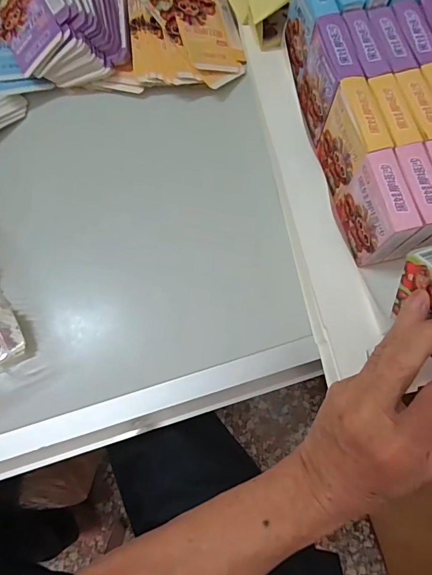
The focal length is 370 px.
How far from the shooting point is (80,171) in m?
0.477

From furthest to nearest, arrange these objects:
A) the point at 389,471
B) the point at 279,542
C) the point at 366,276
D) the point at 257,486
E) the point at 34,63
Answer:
the point at 34,63 → the point at 366,276 → the point at 257,486 → the point at 279,542 → the point at 389,471

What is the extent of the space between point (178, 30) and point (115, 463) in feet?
1.715

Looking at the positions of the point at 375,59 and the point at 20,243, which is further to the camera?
the point at 20,243

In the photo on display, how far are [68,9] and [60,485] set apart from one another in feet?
2.524

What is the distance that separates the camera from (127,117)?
0.475 meters

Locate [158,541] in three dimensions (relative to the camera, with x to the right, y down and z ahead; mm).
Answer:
(-40, 177, 261)

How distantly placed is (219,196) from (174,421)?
1.052ft

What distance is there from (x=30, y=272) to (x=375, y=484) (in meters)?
0.396

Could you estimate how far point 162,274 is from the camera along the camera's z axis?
554 millimetres

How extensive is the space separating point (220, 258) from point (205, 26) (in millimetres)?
295

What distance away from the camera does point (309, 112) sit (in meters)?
0.377

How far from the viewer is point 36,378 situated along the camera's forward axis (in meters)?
0.385

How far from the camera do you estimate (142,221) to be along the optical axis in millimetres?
531

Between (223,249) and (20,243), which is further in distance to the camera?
(223,249)

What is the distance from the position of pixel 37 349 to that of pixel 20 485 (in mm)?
482

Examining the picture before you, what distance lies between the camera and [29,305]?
0.409 meters

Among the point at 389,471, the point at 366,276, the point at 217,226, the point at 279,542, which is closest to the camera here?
the point at 389,471

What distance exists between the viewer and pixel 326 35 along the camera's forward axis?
0.307 metres

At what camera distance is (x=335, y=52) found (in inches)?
11.95

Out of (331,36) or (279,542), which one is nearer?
(279,542)

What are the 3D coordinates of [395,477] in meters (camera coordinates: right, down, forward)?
(0.105, 0.112, 0.220)

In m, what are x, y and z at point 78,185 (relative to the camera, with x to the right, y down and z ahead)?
(-0.176, -0.131, 0.479)
